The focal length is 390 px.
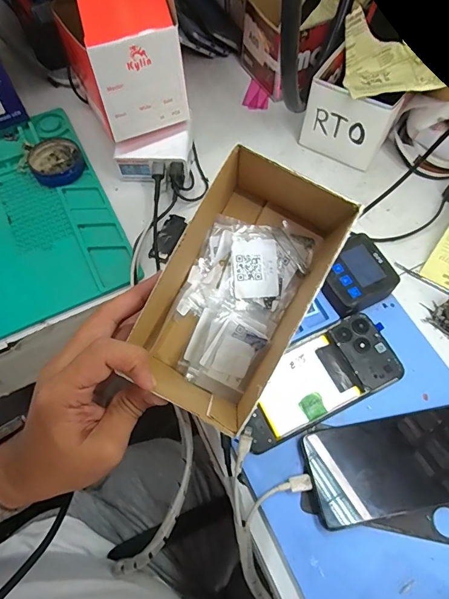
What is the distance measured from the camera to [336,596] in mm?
302

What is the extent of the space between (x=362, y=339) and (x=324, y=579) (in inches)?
8.01

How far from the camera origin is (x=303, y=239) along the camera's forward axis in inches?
13.96

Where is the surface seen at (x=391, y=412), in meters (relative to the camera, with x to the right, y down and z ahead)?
(0.153, 0.104, 0.361)

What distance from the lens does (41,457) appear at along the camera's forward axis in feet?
0.845

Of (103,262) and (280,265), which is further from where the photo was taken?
(103,262)

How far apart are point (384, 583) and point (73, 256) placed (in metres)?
0.416

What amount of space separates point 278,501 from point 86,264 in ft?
0.990

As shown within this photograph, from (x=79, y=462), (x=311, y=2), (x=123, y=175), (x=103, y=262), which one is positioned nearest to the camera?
(x=79, y=462)

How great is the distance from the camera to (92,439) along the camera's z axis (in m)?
0.260

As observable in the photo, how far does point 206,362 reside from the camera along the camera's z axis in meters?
0.333

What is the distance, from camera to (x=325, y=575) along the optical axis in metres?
0.308

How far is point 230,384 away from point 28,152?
38.4cm

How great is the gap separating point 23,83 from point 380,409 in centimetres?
63.4

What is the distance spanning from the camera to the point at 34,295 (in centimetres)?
41.2

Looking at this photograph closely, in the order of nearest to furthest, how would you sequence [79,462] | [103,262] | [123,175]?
[79,462] < [103,262] < [123,175]

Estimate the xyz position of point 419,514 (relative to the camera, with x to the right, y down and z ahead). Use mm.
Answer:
(162, 180, 328)

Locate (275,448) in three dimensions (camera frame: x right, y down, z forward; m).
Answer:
(0.045, 0.131, 0.347)

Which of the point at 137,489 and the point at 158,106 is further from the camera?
the point at 137,489

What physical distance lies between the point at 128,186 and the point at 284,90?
21.4 cm

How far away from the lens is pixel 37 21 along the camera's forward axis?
0.518 meters

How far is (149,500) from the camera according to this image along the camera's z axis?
1.576 feet

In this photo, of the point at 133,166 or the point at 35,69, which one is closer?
the point at 133,166
